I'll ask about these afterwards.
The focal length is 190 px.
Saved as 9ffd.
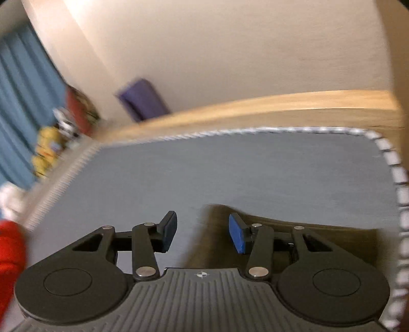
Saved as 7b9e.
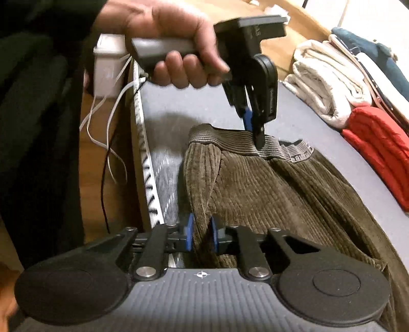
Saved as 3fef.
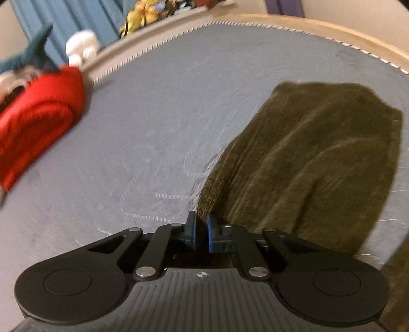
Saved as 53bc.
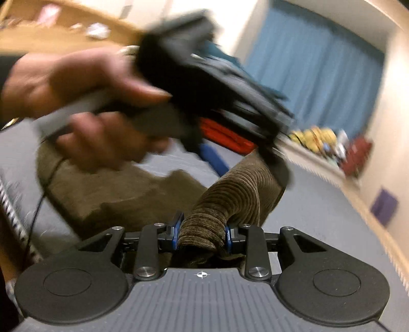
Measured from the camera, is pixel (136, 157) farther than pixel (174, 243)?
Yes.
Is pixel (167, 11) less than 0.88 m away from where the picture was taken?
No.
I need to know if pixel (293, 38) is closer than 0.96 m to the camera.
No.
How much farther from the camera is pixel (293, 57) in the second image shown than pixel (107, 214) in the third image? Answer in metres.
0.770 m.
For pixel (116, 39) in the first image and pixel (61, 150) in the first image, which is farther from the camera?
Pixel (61, 150) in the first image.
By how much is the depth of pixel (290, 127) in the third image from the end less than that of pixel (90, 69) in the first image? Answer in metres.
0.472 m.
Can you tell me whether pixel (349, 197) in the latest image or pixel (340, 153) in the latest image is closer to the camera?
Pixel (349, 197) in the latest image.
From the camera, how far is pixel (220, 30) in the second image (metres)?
0.197 m.
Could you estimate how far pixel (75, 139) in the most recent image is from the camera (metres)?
0.116 m.
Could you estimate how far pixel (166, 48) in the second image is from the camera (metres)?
0.189 m.
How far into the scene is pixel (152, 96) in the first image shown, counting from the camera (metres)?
1.035 m.
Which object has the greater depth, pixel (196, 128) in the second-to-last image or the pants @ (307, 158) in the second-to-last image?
Pixel (196, 128) in the second-to-last image.
